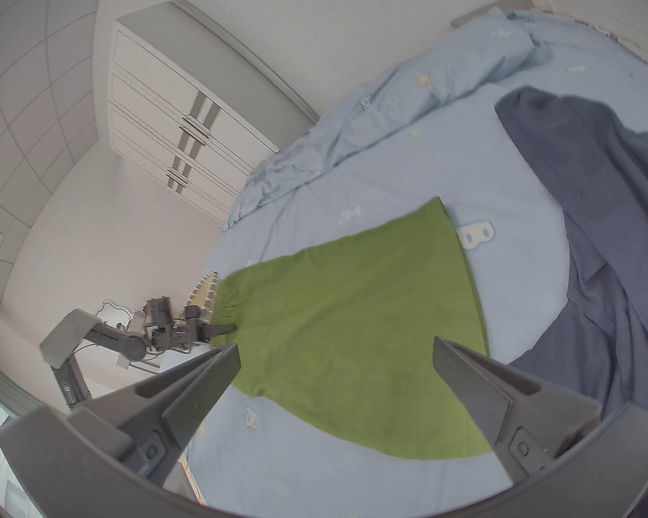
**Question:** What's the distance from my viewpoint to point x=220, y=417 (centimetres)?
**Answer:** 36.6 centimetres

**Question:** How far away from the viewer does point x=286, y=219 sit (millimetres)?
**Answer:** 605 millimetres

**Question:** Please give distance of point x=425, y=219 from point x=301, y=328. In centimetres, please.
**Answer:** 21.7 centimetres

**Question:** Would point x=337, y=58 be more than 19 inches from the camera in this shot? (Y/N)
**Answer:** Y

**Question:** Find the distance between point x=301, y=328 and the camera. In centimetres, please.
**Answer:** 28.3 centimetres

